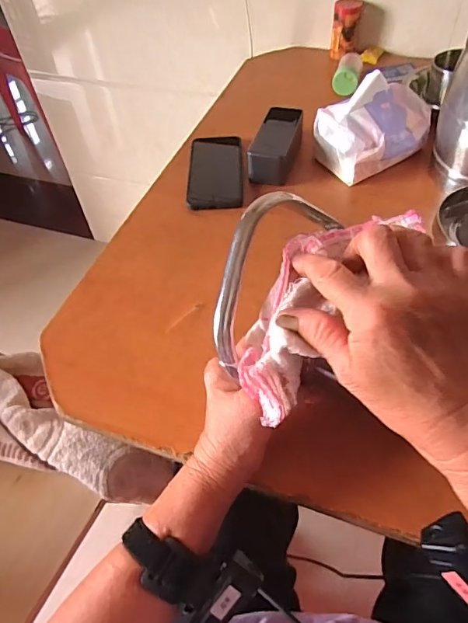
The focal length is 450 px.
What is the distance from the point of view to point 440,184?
2.023ft

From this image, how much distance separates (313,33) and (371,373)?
85.1cm

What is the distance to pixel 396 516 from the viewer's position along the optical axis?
1.186 ft

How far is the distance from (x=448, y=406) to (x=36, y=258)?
143.0 centimetres

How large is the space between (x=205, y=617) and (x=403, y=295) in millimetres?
277

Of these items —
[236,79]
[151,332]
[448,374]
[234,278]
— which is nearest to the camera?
[448,374]

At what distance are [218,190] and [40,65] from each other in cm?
199.6

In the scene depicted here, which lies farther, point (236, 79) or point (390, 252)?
point (236, 79)

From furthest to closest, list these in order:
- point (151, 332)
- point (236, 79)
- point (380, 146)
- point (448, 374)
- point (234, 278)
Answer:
point (236, 79), point (380, 146), point (151, 332), point (234, 278), point (448, 374)

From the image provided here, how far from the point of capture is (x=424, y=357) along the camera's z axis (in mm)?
255

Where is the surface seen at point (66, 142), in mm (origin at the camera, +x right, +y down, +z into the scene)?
(-473, -477, 1264)

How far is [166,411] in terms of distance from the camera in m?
0.428

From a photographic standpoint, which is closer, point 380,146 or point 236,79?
point 380,146

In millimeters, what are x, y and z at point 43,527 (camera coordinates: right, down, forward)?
(-249, 283, 587)

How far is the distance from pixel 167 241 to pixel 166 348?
6.15 inches

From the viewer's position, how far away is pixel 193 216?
590 mm

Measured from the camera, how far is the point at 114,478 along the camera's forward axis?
0.620 metres

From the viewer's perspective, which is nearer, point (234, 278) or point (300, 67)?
point (234, 278)

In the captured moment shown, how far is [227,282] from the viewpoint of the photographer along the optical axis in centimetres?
32.9

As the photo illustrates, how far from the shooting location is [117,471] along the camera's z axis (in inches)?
24.58

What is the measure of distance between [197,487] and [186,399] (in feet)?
0.353

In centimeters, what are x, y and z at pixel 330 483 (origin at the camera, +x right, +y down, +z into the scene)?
(8.2, 14.7, 38.2)

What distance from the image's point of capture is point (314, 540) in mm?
924
